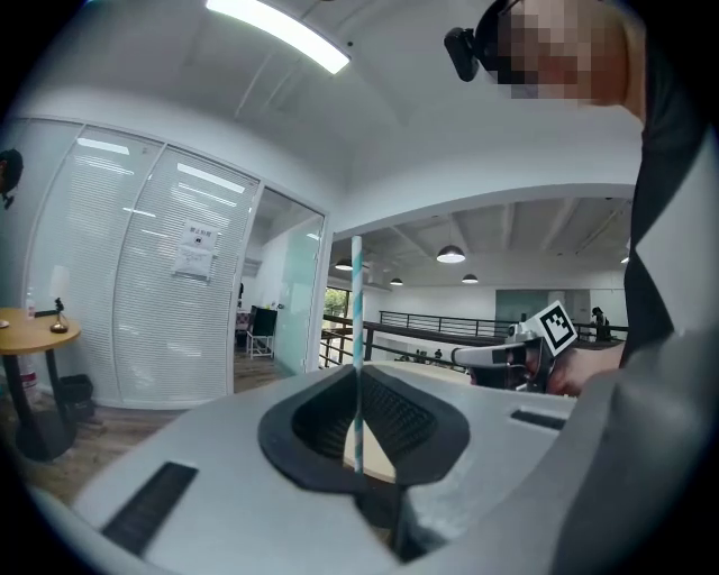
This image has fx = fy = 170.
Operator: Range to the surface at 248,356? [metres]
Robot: roughly 2.67 metres
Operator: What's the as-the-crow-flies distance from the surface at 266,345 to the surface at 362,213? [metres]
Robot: roughly 3.12 metres
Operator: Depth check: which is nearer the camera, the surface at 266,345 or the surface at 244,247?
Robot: the surface at 244,247
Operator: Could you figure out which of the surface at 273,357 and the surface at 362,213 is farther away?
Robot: the surface at 273,357
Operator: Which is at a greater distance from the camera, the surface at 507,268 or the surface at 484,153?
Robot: the surface at 507,268
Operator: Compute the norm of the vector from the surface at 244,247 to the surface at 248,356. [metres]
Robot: roughly 2.24 metres
